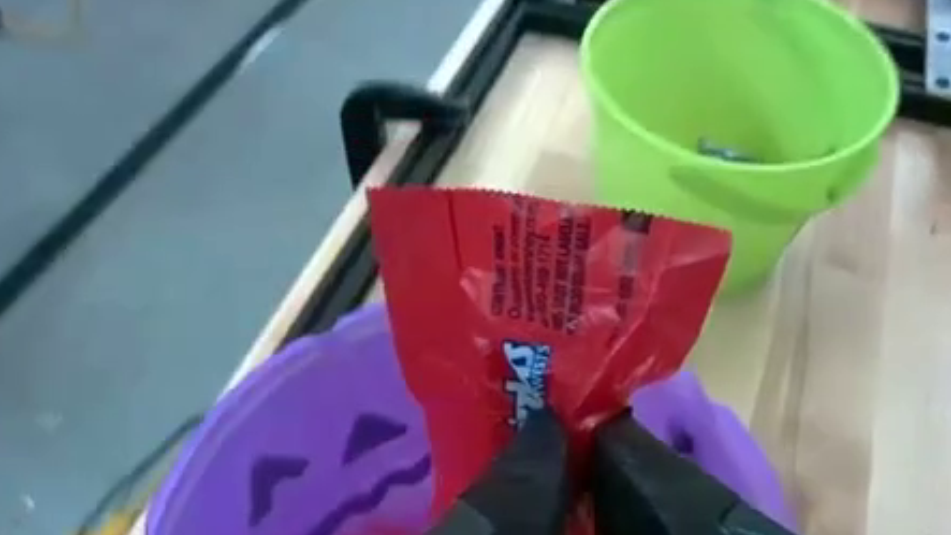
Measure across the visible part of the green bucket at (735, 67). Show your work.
Physical size ≈ 14.8 cm
Opposite edges: (597, 13), (847, 195)
Apparent size = √((847 - 597)² + (195 - 13)²) = 309 px
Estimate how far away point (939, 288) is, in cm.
39.4
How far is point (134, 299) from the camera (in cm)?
142.4
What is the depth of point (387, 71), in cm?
184.4
